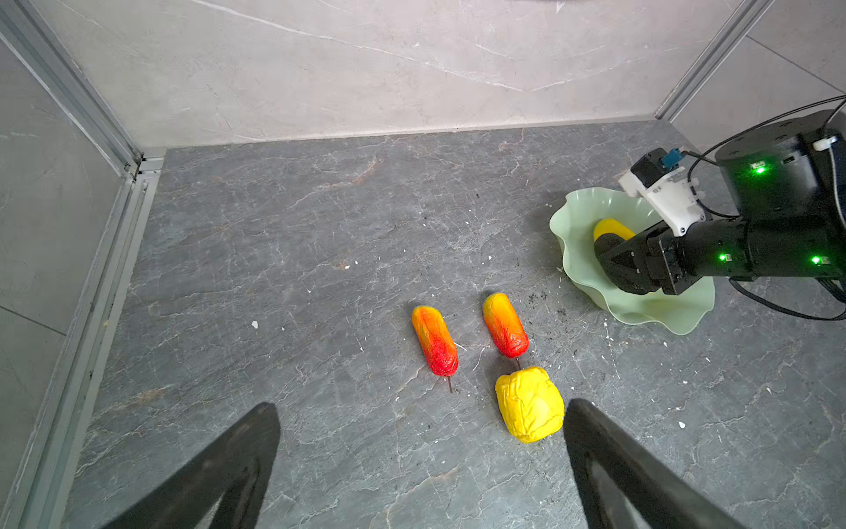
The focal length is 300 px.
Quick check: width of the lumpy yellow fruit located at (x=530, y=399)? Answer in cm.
about 6.5 cm
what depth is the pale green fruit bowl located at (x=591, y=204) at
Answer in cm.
about 50.3 cm
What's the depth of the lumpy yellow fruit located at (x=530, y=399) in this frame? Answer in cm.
about 30.8 cm
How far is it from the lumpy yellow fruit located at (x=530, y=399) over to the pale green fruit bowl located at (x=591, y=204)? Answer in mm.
about 342 mm
